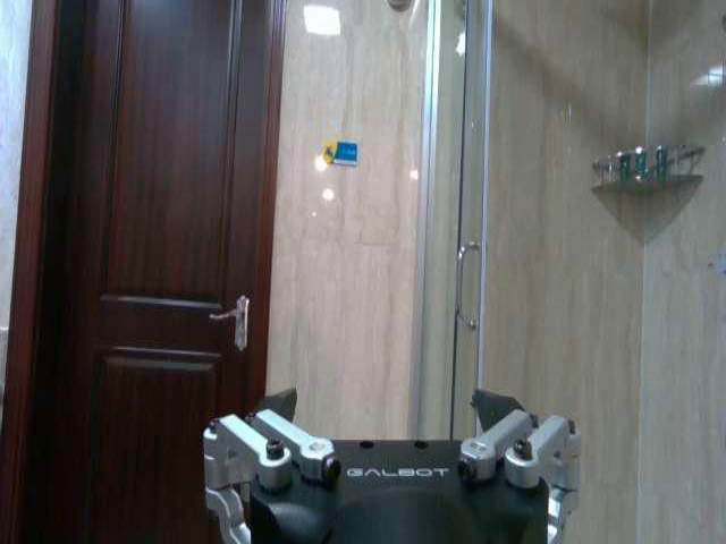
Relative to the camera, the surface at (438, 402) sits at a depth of 130 centimeters.
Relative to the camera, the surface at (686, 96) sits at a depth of 122 centimeters.
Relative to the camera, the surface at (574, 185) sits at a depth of 137 centimeters.
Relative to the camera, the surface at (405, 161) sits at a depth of 136 centimeters.
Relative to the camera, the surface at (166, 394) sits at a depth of 136 centimeters.
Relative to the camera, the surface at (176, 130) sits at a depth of 139 centimeters.
